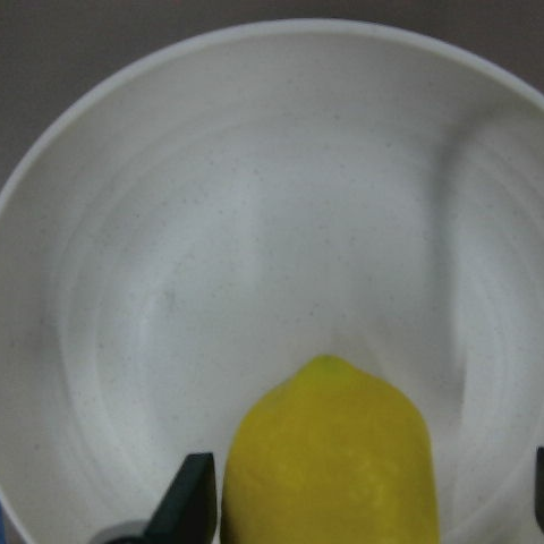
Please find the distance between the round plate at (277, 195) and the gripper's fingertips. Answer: 8.5 centimeters in a straight line.
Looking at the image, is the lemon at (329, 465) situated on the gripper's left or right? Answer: left
